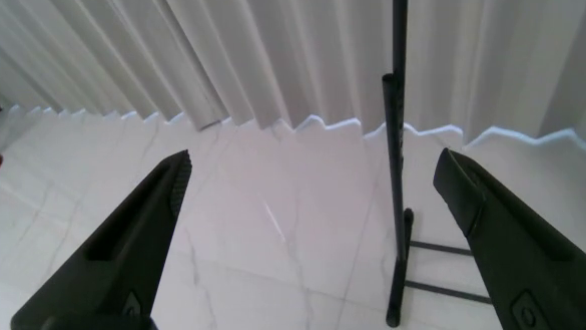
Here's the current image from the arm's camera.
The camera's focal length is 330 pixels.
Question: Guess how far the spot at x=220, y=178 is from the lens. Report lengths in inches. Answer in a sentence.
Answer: The camera is separated from the spot at x=220, y=178 by 61.1 in.

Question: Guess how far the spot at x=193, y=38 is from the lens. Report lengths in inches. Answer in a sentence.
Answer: The camera is separated from the spot at x=193, y=38 by 55.6 in.

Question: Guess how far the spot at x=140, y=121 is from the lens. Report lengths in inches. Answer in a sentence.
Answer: The camera is separated from the spot at x=140, y=121 by 79.8 in.

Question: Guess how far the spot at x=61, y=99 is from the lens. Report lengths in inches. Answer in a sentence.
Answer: The camera is separated from the spot at x=61, y=99 by 87.9 in.

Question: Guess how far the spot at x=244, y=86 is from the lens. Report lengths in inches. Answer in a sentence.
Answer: The camera is separated from the spot at x=244, y=86 by 59.9 in.

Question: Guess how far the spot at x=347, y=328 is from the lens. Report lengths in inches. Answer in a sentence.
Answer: The camera is separated from the spot at x=347, y=328 by 39.2 in.

